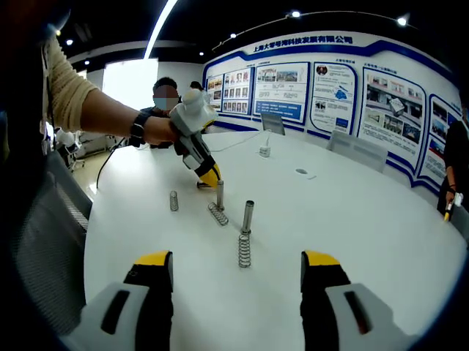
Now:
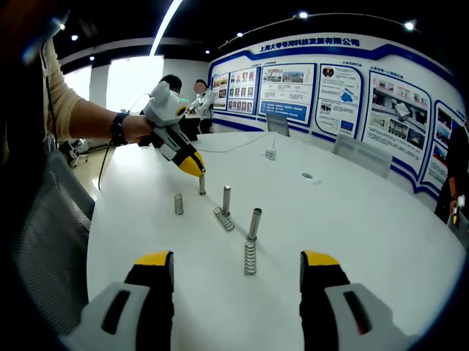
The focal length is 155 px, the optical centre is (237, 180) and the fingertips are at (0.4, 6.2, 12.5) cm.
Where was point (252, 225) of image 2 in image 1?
[245, 218]
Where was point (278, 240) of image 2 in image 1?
[273, 233]
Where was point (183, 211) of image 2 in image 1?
[178, 207]
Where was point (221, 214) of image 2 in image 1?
[215, 209]
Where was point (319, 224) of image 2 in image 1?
[314, 218]
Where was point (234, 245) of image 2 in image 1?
[228, 239]
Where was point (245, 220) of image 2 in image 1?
[238, 214]
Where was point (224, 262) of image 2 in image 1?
[219, 257]
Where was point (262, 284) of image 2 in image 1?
[257, 276]
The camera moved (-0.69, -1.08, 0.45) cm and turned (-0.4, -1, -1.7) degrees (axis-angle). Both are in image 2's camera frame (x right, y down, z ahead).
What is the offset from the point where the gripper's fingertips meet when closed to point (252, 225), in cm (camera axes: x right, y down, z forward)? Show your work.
Match in image 1: (245, 218)
Lens distortion: small
With the camera's turn undone = (245, 218) rotated by (0.4, 1, 1.7) degrees = (247, 217)
Parallax in y = 217 - 225 = -8 px, too small to triangulate
Estimated depth: about 21.2 cm
Right of the camera: about 2.2 cm
Down from the camera: about 6.3 cm
Offset = (right, down, depth) - fingertips = (2.2, 6.3, 21.2) - (0.4, 6.2, 12.5) = (1.8, 0.1, 8.7) cm
If I closed now, would that point be between the fingertips? no
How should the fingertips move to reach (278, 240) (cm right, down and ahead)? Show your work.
Match in image 1: (273, 233)
Lens distortion: small
With the camera's turn undone = (273, 233) rotated by (0.4, 1, 1.7) degrees = (274, 233)
Parallax in y = 233 - 240 = -7 px, too small to triangulate
Estimated depth: about 22.7 cm
Right of the camera: about 6.7 cm
Down from the camera: about 9.6 cm
Offset = (right, down, depth) - fingertips = (6.7, 9.6, 22.7) - (0.4, 6.2, 12.5) = (6.3, 3.4, 10.2) cm
If I closed now, would that point be between the fingertips? no
